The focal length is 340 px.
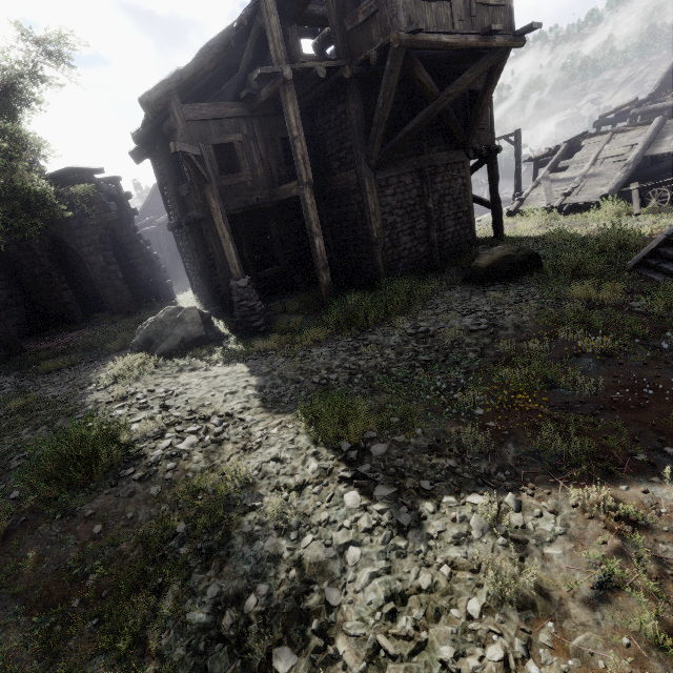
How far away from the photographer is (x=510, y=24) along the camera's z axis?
10.2 metres

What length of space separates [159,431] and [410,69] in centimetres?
1084

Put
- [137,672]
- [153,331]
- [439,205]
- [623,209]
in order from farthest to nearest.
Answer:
1. [623,209]
2. [439,205]
3. [153,331]
4. [137,672]

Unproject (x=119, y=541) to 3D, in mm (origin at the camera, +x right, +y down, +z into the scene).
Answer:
(-2456, 2314, 3807)

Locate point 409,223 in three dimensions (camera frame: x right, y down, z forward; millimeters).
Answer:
(2662, -4118, 12258)

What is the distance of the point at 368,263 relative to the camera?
1241 cm

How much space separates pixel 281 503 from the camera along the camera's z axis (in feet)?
13.6

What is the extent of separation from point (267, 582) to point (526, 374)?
15.3 ft

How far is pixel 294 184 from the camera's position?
1027cm

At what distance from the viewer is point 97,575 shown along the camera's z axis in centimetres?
349

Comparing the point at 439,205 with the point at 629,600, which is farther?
the point at 439,205

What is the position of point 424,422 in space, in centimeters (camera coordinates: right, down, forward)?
(131, 128, 504)

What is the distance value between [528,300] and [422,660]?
7.87m

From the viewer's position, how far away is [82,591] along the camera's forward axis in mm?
3375

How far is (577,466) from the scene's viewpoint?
148 inches

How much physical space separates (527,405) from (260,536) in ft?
13.1

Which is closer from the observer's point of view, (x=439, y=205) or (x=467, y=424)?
(x=467, y=424)

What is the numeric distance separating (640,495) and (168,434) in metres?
6.08

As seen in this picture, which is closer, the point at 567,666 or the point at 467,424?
the point at 567,666

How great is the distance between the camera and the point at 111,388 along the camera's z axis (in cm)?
709

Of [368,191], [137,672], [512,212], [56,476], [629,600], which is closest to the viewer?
[629,600]

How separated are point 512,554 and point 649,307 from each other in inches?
247

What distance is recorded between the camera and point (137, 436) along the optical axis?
5504 mm
